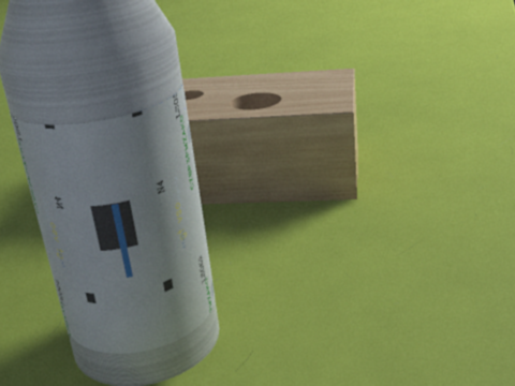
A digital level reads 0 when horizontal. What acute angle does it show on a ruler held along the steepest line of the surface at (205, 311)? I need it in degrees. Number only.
89
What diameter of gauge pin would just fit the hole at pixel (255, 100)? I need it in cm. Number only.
3
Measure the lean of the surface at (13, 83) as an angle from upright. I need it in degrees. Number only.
0
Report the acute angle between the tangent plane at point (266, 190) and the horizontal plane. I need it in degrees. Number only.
90
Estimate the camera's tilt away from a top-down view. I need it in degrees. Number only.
64
